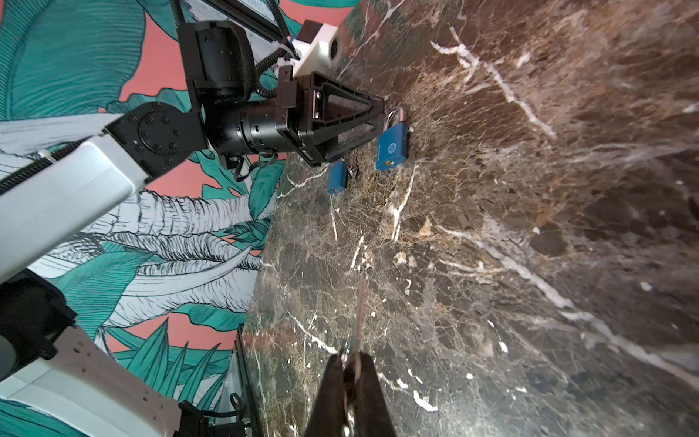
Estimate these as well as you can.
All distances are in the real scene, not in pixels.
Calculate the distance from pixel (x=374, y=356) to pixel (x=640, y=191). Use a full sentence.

The direct distance between pixel (x=374, y=356) and pixel (x=640, y=191) works out to 0.202 m.

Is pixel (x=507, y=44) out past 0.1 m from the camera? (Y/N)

Y

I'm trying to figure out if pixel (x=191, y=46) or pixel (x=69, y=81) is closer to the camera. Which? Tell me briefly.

Depth-wise, of pixel (x=191, y=46) and pixel (x=69, y=81), the nearer is pixel (x=191, y=46).

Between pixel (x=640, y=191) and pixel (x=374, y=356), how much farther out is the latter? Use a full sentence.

Behind pixel (x=640, y=191), at a greater camera distance, sits pixel (x=374, y=356), by 0.113 m.

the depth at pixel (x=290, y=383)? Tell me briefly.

The photo places pixel (x=290, y=383) at a depth of 0.354 m.

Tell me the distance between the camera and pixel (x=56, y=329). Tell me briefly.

Along the camera's viewing axis, pixel (x=56, y=329) is 0.272 m out.

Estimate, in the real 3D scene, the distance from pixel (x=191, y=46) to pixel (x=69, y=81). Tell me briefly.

Going straight from pixel (x=191, y=46) to pixel (x=69, y=81) covers 0.450 m.

